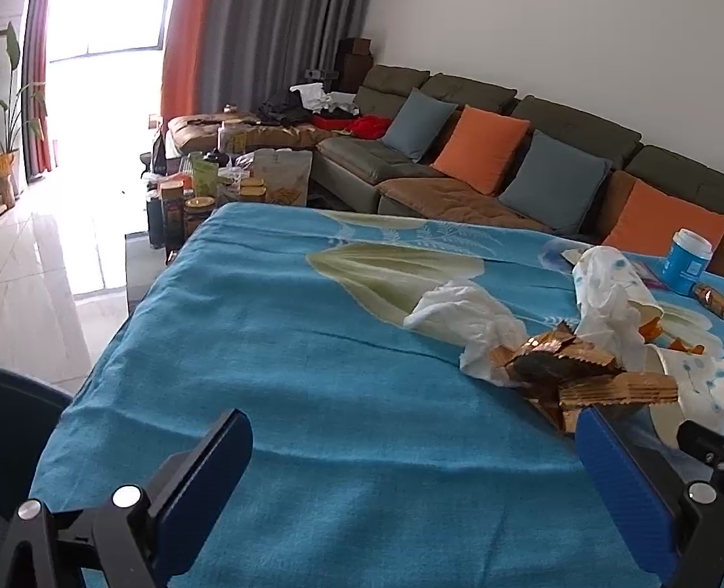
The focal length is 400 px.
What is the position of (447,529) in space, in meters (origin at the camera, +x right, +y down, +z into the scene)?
(0.034, 0.101, 0.149)

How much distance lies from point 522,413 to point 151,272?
3.027 ft

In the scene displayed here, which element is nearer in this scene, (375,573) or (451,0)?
(375,573)

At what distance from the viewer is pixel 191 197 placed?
1072mm

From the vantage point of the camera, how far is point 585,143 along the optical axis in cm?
153.9

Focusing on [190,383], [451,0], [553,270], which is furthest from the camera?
[451,0]

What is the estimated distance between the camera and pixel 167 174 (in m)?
1.419

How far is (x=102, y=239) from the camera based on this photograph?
6.159 ft

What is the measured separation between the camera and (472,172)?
6.115ft

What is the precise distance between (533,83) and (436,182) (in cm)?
96.7

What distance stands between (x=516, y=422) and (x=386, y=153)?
6.891 ft

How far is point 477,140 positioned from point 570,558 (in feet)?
6.524

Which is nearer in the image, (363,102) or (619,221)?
(619,221)

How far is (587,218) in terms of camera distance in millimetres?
1466

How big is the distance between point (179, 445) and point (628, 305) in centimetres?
31.5

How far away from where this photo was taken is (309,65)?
338.8 centimetres

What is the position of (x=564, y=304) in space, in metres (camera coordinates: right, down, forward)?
(0.182, 0.009, 0.331)

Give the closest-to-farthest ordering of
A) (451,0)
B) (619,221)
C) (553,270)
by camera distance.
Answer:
(553,270) < (619,221) < (451,0)

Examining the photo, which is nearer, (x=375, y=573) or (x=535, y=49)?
(x=375, y=573)

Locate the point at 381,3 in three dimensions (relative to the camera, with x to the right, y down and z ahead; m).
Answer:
(0.093, -2.700, 3.050)

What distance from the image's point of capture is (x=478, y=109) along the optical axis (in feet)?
6.179

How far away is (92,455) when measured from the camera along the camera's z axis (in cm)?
14.8

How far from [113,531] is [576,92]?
7.642ft
